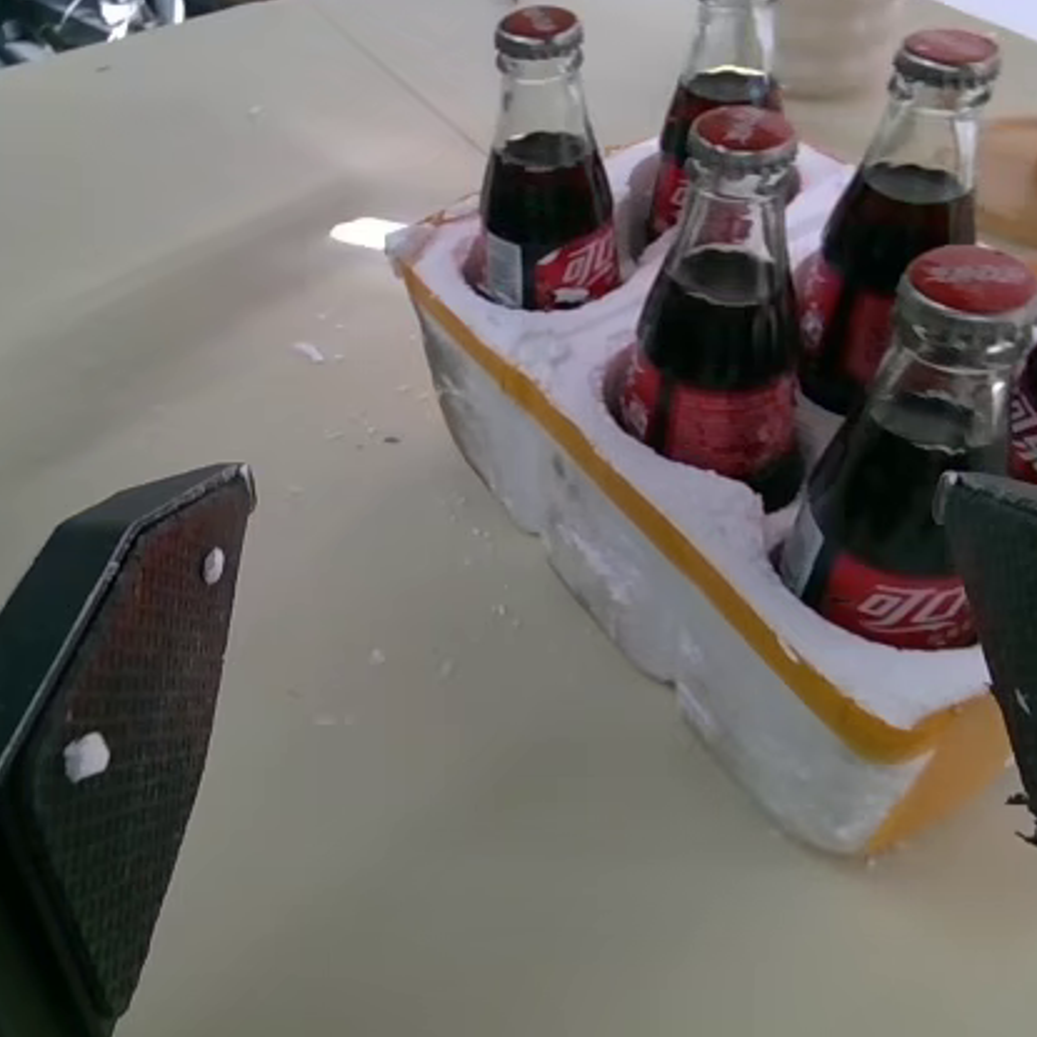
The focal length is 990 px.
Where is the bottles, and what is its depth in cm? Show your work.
Pixel: (715, 318)
Opposite edges: (698, 119), (704, 468)
Apparent span = √((704 - 698)² + (468 - 119)²) = 349 px
Actual span ≈ 9.6 cm
Depth = focal length · actual span / apparent span = 990 · 9.6 / 349 = 27.2 cm
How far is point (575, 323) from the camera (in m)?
0.329
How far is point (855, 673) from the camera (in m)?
0.227
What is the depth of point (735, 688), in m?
0.273
